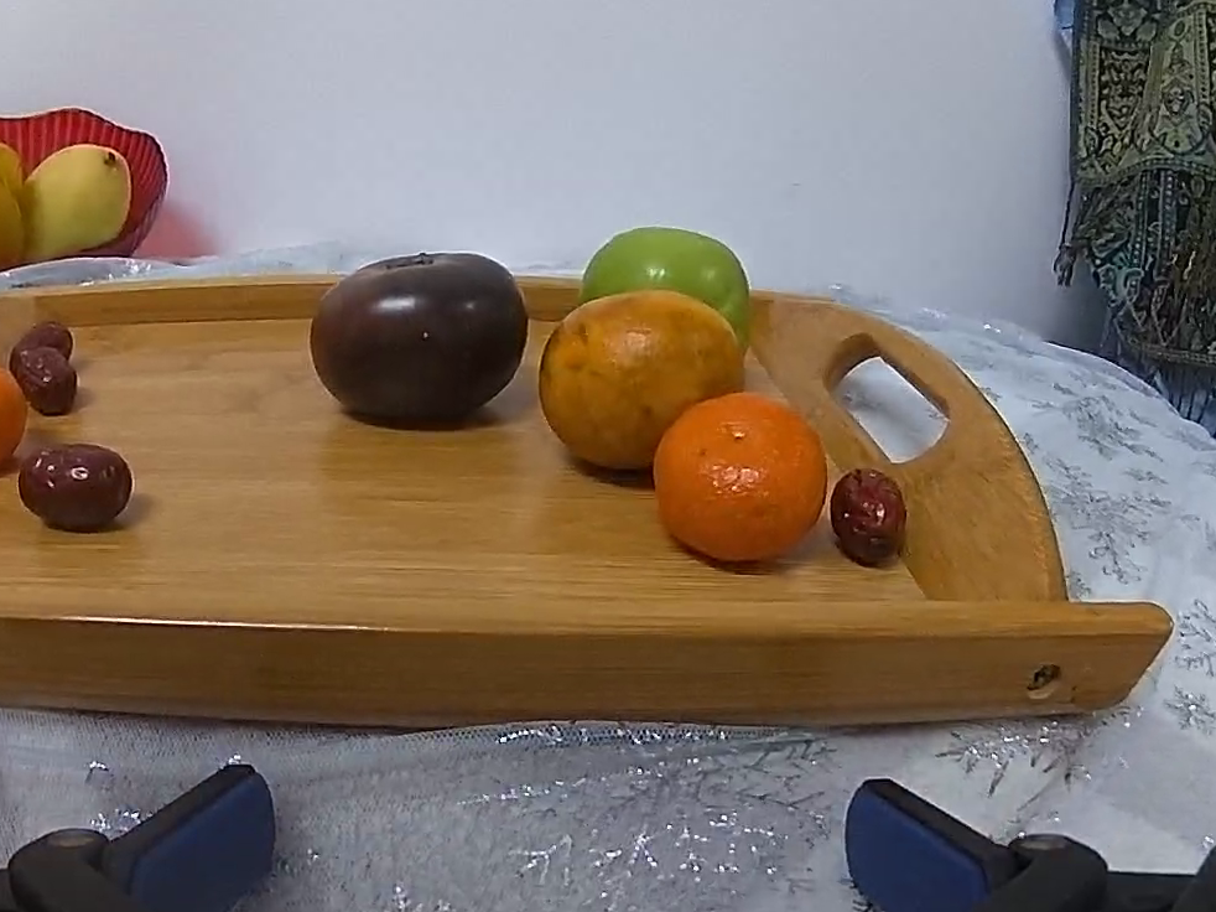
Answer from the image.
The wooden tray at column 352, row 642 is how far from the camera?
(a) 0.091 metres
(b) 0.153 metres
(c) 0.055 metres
(b) 0.153 metres
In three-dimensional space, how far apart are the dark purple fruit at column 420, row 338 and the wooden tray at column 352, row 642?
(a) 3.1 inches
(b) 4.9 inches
(b) 4.9 inches
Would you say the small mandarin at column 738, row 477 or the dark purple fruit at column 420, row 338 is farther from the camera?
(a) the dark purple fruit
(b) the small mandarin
(a) the dark purple fruit
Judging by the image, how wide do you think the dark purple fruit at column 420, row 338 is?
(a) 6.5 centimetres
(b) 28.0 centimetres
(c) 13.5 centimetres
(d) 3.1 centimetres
(a) 6.5 centimetres
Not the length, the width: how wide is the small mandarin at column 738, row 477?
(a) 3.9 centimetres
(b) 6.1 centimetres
(a) 3.9 centimetres
